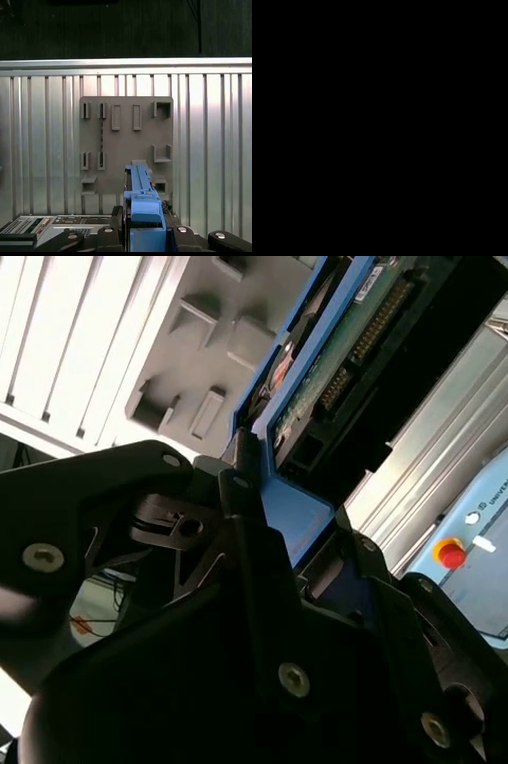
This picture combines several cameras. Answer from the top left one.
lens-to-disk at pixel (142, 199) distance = 13.6 centimeters.
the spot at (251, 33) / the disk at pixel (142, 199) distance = 152.7 centimeters.
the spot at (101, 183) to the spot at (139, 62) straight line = 28.2 centimeters.
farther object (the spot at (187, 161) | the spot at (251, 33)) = The spot at (251, 33).
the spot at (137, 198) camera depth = 13.8 centimeters.
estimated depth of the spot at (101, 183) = 45.8 centimeters.
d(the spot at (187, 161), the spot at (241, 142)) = 13.1 centimeters.
